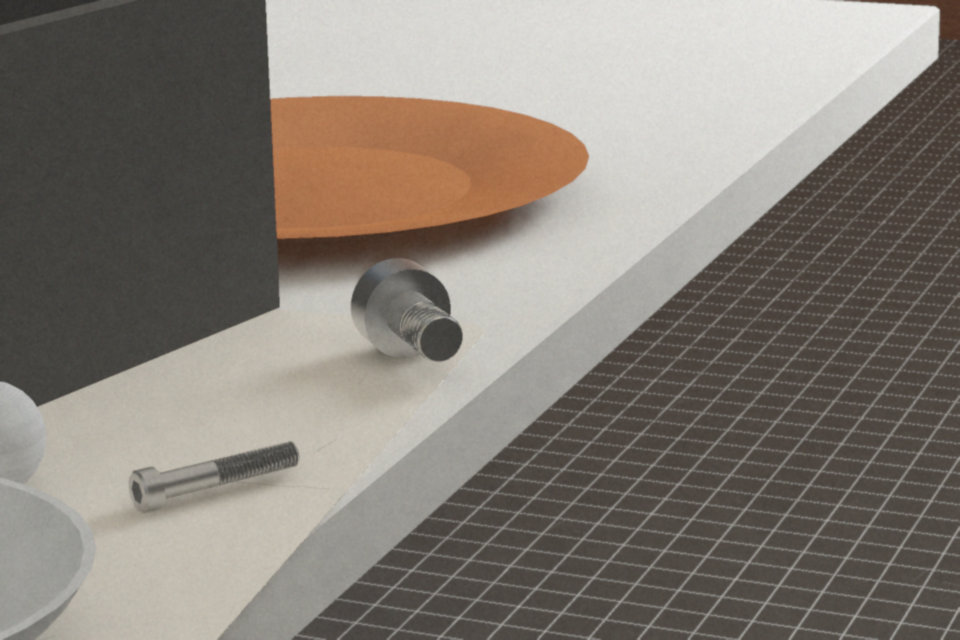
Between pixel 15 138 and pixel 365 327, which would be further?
pixel 365 327

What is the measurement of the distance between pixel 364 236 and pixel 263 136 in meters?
0.11

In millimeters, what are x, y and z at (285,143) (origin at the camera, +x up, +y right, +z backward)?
(75, -83, -1129)

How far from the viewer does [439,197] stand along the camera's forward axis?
104.7 cm

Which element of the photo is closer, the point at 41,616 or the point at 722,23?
the point at 41,616

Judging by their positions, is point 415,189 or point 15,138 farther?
point 415,189

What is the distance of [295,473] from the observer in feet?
2.54

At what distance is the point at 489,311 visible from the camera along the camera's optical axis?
3.017 feet

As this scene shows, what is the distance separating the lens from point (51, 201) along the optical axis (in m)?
0.82

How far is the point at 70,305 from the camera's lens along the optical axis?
839 mm

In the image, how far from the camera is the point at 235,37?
0.88 metres

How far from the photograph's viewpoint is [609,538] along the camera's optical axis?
7.580 ft

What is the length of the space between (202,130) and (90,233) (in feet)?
0.20

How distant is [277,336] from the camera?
89.7 cm

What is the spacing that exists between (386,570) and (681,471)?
34.4 centimetres

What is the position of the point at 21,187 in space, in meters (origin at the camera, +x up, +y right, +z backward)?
(0.041, -0.141, -0.813)

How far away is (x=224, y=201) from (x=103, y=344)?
0.07 m
